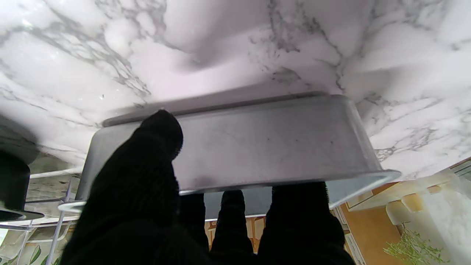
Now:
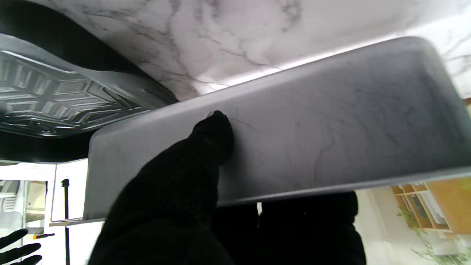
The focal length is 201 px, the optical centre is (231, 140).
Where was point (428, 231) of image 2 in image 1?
out of view
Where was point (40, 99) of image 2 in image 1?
out of view
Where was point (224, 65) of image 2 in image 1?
[77, 134]
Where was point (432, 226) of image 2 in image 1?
out of view
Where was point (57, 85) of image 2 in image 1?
out of view
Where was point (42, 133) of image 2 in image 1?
out of view
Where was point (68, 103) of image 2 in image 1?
out of view
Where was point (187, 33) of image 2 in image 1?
out of view
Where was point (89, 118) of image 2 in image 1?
out of view
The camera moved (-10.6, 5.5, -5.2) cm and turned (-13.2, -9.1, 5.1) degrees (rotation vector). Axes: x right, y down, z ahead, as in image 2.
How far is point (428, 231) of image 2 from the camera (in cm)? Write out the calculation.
Match in image 1: out of view, so can't triangulate
Depth by eye ≈ 60.6 cm
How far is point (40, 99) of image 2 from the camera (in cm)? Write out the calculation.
Match in image 1: out of view, so can't triangulate
Depth by eye ≈ 27.4 cm
